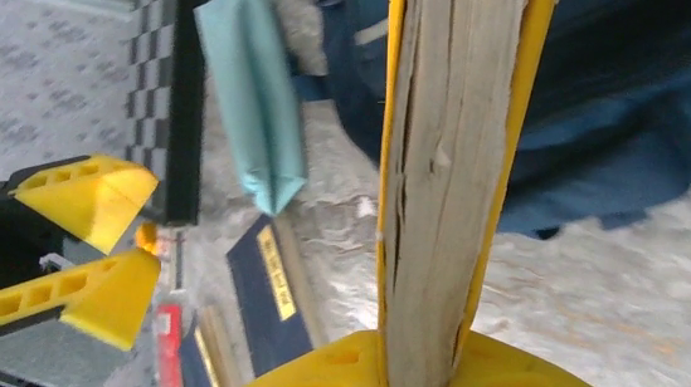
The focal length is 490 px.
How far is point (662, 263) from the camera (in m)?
0.252
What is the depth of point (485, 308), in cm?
32.8
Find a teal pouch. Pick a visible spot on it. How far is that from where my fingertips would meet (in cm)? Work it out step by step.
Where the fingertips would meet: pixel (410, 357), depth: about 9.3 cm
Teal pouch: pixel (258, 96), depth: about 47.3 cm
Ahead = object depth - fingertip depth = 47.3 - 9.3 = 38.0 cm
Right of the fingertips: about -14.1 cm
Down from the fingertips: about -10.8 cm
Total distance = sqrt(ahead^2 + right^2 + down^2) = sqrt(38.0^2 + (-14.1)^2 + (-10.8)^2) = 41.9 cm
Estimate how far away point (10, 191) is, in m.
0.246
